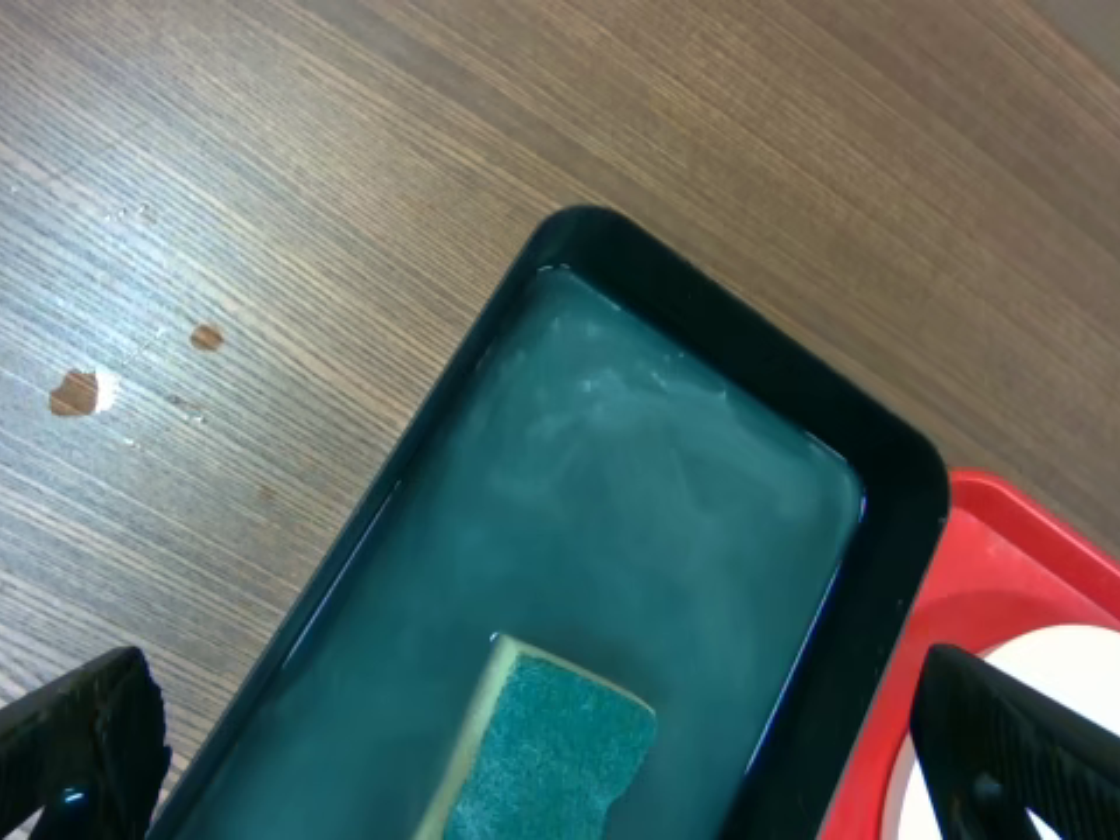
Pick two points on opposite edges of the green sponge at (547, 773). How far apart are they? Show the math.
Physical size ≈ 5.3 cm
Edge pixels: (461, 737), (611, 800)
Size in pixels = √((611 − 461)² + (800 − 737)²) = 163 px
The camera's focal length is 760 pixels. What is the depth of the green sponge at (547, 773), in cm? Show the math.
Depth = focal length × physical size / size in pixels = 760 × 5.3 / 163 = 24.7 cm
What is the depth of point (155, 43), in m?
0.267
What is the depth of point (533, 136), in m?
0.303
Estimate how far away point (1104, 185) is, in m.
0.388
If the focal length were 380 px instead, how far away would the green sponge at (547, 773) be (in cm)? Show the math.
Depth = focal length × physical size / size in pixels = 380 × 5.3 / 163 = 12.4 cm
